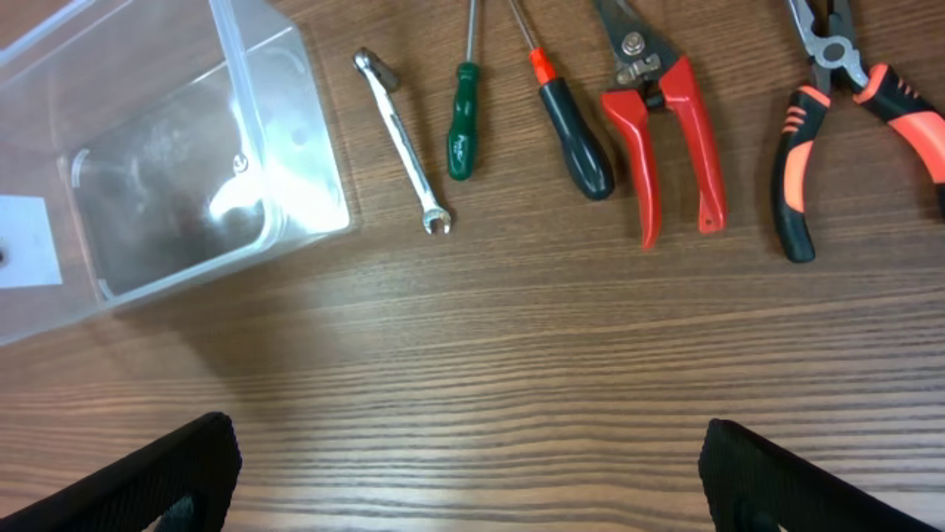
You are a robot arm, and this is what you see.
1. In a sideways sweep starting at the far left edge of the camera view, does the gripper line up with the black-and-red screwdriver at pixel <573, 126> before or after its current spot?
a) after
b) before
a
2. Numbering them 1 and 2 from the right in this photo, which gets number 1, the silver wrench at pixel <402, 141> or the black-and-red screwdriver at pixel <573, 126>?
a) the silver wrench
b) the black-and-red screwdriver
b
3. Pushing the container at pixel <304, 111> rightward: does that bring it nearer the image centre?
a) yes
b) no
a
